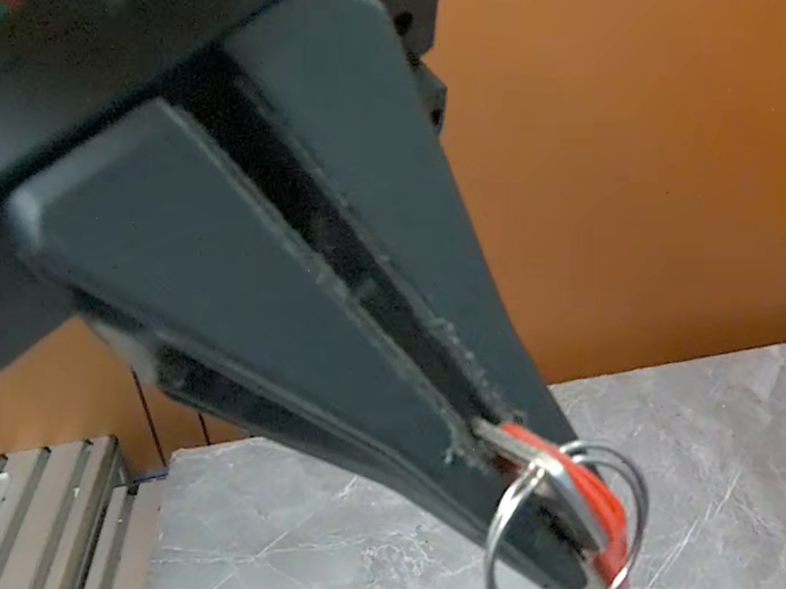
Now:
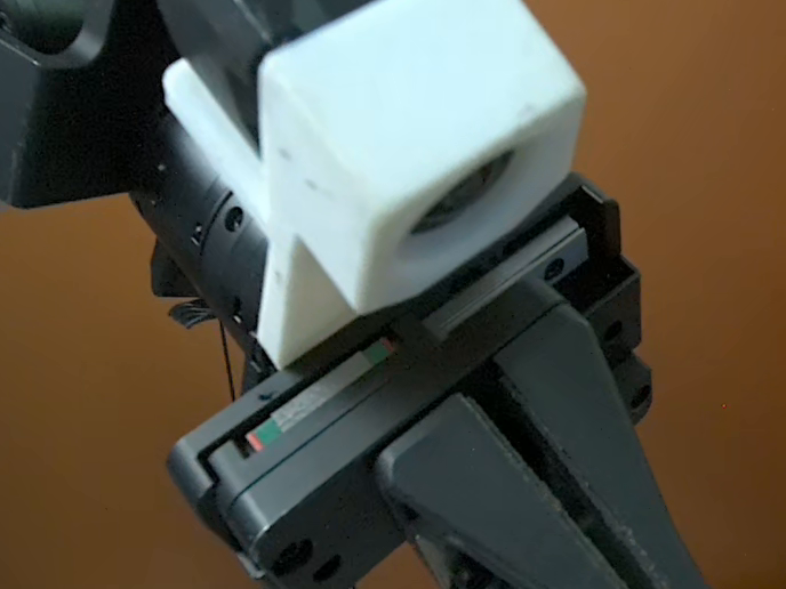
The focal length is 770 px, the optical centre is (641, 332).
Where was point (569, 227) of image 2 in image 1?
moved
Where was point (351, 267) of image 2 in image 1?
moved
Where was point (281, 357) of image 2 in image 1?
moved
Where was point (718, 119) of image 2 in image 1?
out of view
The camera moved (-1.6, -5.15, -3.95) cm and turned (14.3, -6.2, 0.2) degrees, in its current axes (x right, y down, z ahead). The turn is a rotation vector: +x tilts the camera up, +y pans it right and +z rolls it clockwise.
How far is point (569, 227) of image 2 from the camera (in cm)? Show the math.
Same point in image 1: it moved, so can't triangulate
Depth by eye ~ 17.4 cm
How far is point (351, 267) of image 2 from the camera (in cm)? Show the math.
Same point in image 1: it moved, so can't triangulate
Depth by eye ~ 9.1 cm
